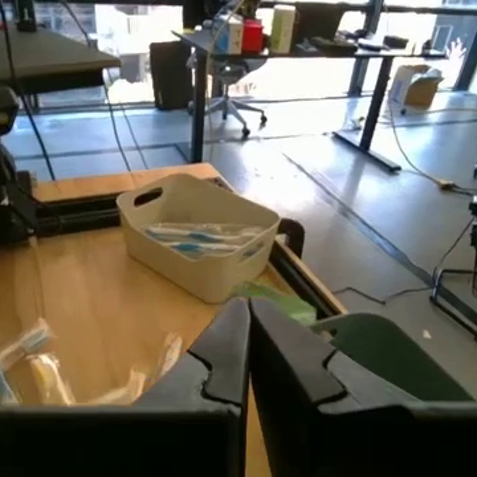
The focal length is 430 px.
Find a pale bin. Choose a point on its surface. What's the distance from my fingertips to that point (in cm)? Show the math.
Where the fingertips would meet: at (254, 310), depth ≈ 10.9 cm
Pale bin: at (187, 199), depth ≈ 65.4 cm
Forward = object depth - fingertip depth = 65.4 - 10.9 = 54.5 cm
Right of the fingertips ≈ -4.9 cm
Down from the fingertips ≈ -7.7 cm
Total distance = √(forward² + right² + down²) = √(54.5² + (-4.9)² + (-7.7)²) = 55.3 cm
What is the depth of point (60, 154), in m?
2.830
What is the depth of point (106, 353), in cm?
45.8
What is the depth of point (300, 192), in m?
2.653
